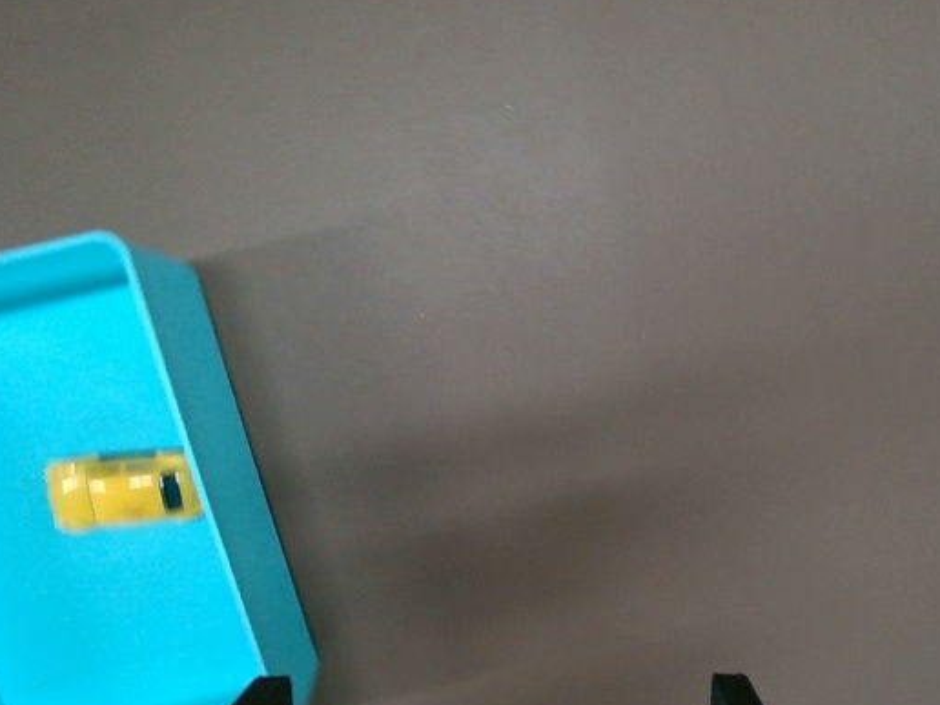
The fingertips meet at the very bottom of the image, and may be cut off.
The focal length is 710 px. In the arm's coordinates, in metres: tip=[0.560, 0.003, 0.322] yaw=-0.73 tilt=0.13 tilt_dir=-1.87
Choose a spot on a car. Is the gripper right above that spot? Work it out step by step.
Car: pixel (121, 492)
Spot straight below the gripper: (507, 415)
Offset right in the image ≈ -0.239 m
Offset up in the image ≈ -0.034 m
Image right, in the arm's axes = (cos(yaw), sin(yaw)) = (cos(-0.73), sin(-0.73)) = (0.745, -0.667)
Image up, in the arm's axes = (-sin(yaw), cos(yaw)) = (0.667, 0.745)
Move = offset right × image right + offset up × image up = -0.239 × (0.745, -0.667) + (-0.034) × (0.667, 0.745) = (-0.201, 0.134) m
Goal = tip + move = (0.560, 0.003) + (-0.201, 0.134) = (0.359, 0.137) m
Distance to move = √((-0.201)² + 0.134²) = 0.242 m
Lined up (within 0.02 m)? 0.242 ≥ 0.02, so no
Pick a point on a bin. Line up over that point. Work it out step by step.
Bin: pixel (234, 485)
Spot straight below the gripper: (507, 415)
Offset right in the image ≈ -0.163 m
Offset up in the image ≈ -0.026 m
Image right, in the arm's axes = (cos(yaw), sin(yaw)) = (cos(-0.73), sin(-0.73)) = (0.745, -0.667)
Image up, in the arm's axes = (-sin(yaw), cos(yaw)) = (0.667, 0.745)
Move = offset right × image right + offset up × image up = -0.163 × (0.745, -0.667) + (-0.026) × (0.667, 0.745) = (-0.139, 0.089) m
Goal = tip + move = (0.560, 0.003) + (-0.139, 0.089) = (0.421, 0.092) m
Distance to move = √((-0.139)² + 0.089²) = 0.165 m
Lined up to begin with (within 0.02 m)? 0.165 ≥ 0.02, so no
